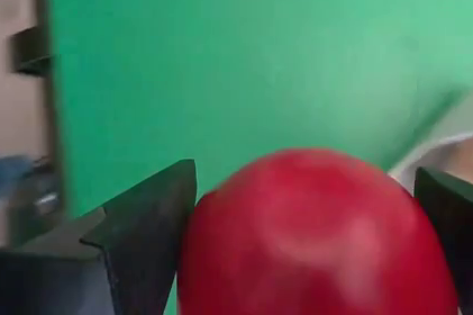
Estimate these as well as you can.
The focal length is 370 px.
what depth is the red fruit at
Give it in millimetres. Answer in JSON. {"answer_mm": 62}
